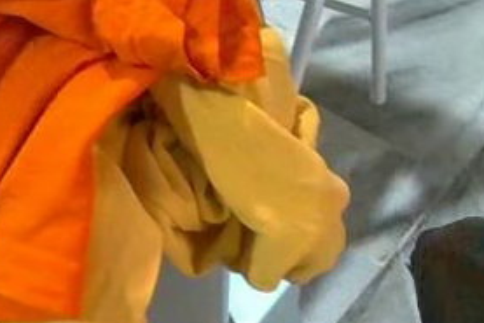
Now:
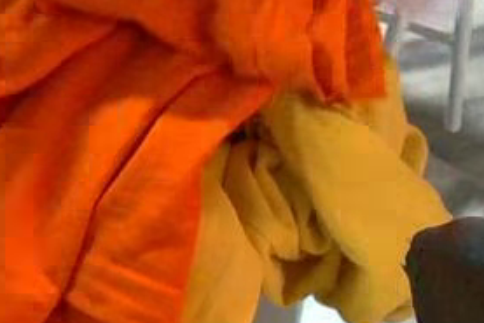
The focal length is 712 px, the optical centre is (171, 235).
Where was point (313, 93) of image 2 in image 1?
[192, 75]
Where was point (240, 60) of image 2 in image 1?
[120, 46]
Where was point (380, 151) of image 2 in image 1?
[266, 124]
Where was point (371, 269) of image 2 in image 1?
[266, 233]
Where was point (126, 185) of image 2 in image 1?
[22, 169]
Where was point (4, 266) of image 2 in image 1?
out of view
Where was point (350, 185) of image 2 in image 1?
[235, 156]
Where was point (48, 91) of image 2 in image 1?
out of view
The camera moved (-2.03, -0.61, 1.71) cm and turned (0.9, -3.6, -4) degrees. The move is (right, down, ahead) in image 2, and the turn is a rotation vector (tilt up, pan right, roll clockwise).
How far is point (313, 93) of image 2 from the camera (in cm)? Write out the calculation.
Match in image 1: (192, 75)
Lens distortion: small
With the camera's turn undone = (192, 75) rotated by (-0.9, 3.6, 4) degrees = (247, 89)
Disparity in x = 247 - 313 = -66 px
Pixels from centre = 247 - 171 = 76 px
Depth = (focal length * move right - pixels from centre * move ahead) / disparity = (712 * (-2.03) - 76 * 1.71) / (-66) = (-1445.36 - 129.96) / (-66) = -1575.32 / (-66) = 23.9 cm
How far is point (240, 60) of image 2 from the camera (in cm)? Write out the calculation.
Match in image 1: (120, 46)
Lens distortion: small
With the camera's turn undone = (120, 46) rotated by (-0.9, 3.6, 4) degrees = (178, 57)
Disparity in x = 178 - 240 = -62 px
Pixels from centre = 178 - 171 = 7 px
Depth = (focal length * move right - pixels from centre * move ahead) / disparity = (712 * (-2.03) - 7 * 1.71) / (-62) = (-1445.36 - 11.97) / (-62) = -1457.33 / (-62) = 23.5 cm
